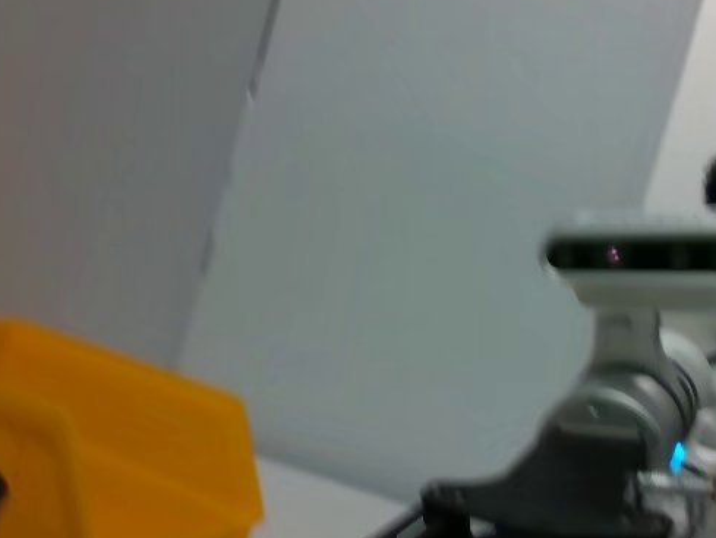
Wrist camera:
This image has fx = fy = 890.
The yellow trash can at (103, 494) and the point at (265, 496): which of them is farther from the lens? The point at (265, 496)
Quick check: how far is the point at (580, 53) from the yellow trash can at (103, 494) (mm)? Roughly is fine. 577 mm
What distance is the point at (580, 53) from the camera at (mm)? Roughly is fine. 838 mm
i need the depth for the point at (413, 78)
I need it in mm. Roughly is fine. 876 mm
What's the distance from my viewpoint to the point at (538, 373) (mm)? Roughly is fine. 836 mm
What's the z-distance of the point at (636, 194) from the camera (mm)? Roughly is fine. 823 mm
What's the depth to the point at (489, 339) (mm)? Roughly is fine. 847 mm
